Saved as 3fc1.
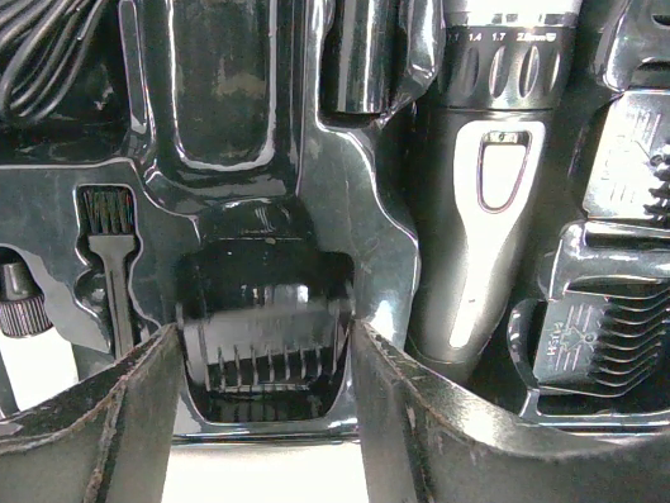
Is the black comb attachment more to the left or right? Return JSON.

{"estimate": "right"}

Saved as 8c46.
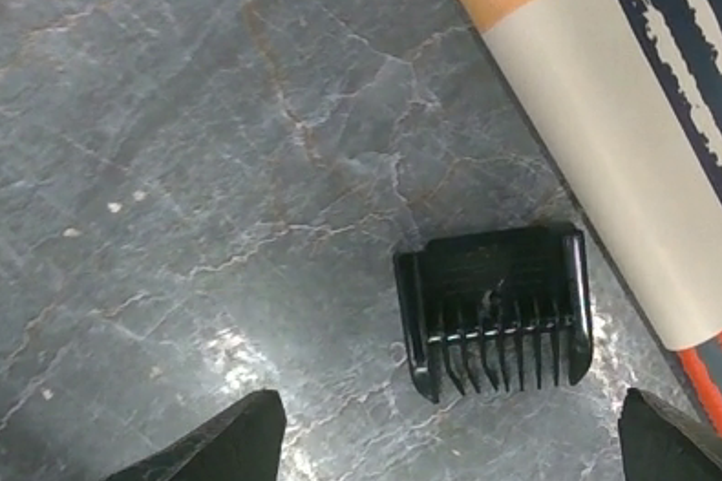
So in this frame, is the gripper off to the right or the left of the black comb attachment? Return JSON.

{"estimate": "left"}

